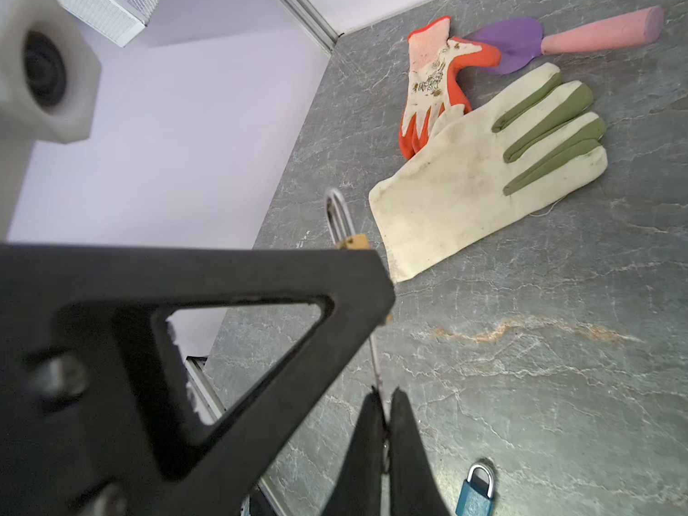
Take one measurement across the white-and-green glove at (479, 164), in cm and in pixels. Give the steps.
True span ≈ 12.7 cm
Edges: (455, 120), (512, 222)
Apparent span = √((512 − 455)² + (222 − 120)²) = 117 px
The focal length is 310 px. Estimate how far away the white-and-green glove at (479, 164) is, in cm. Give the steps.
Depth = focal length × true span ÷ apparent span = 310 × 12.7 ÷ 117 = 33.6 cm
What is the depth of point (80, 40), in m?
0.092
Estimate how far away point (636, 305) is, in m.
0.227
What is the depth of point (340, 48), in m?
0.657
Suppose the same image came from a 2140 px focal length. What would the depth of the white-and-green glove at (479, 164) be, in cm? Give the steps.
Depth = focal length × true span ÷ apparent span = 2140 × 12.7 ÷ 117 = 232.3 cm
